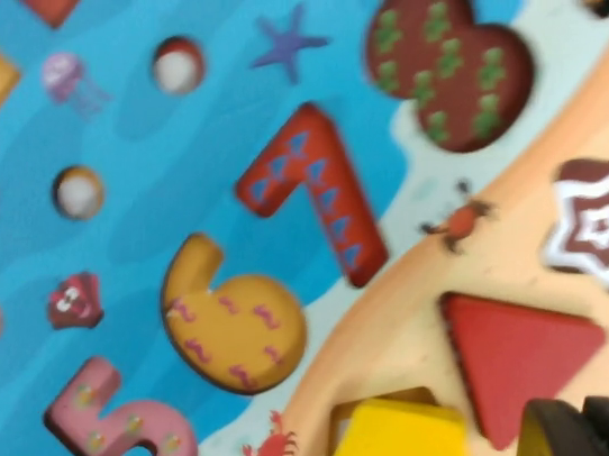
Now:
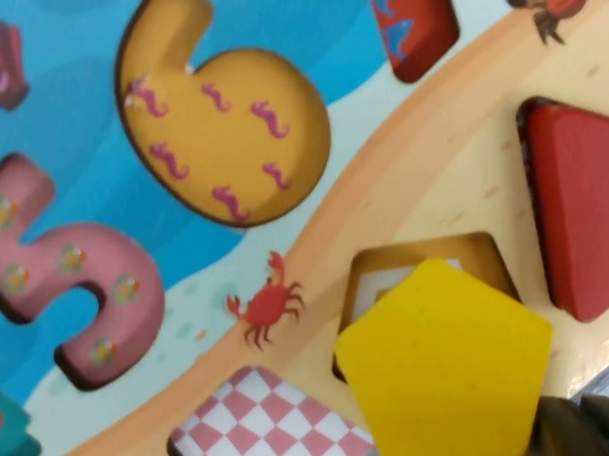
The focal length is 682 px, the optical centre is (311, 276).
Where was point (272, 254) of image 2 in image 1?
[272, 412]
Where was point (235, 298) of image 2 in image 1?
[248, 446]
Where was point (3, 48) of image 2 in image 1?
[87, 289]
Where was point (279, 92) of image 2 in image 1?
[270, 300]
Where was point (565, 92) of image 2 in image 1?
[468, 287]
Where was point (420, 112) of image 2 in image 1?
[368, 307]
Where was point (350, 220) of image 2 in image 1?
[327, 384]
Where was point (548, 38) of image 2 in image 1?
[453, 252]
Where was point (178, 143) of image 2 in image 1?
[203, 338]
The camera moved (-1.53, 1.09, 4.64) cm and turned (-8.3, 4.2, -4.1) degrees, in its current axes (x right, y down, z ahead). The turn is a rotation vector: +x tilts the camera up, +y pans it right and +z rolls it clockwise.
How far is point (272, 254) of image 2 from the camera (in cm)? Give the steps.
Match in image 1: (272, 412)
Lens distortion: small
Without the rotation = (272, 412) rotated by (8.3, -4.2, 4.1) degrees = (217, 307)
Shift in x = 217 − 272 = -55 px
Pixels from centre = 217 − 311 = -94 px
Depth = (focal length × move right − pixels from centre × move ahead) / shift = (682 × (-1.53) − (-94) × 4.64) / (-55) = (-1043.46 − (-436.16)) / (-55) = -607.3 / (-55) = 11.0 cm
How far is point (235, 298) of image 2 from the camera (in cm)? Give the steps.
Match in image 1: (248, 446)
Lens distortion: small
Without the rotation = (248, 446) rotated by (8.3, -4.2, 4.1) degrees = (191, 339)
Shift in x = 191 − 235 = -44 px
Pixels from centre = 191 − 311 = -120 px
Depth = (focal length × move right − pixels from centre × move ahead) / shift = (682 × (-1.53) − (-120) × 4.64) / (-44) = (-1043.46 − (-556.8)) / (-44) = -486.66 / (-44) = 11.1 cm
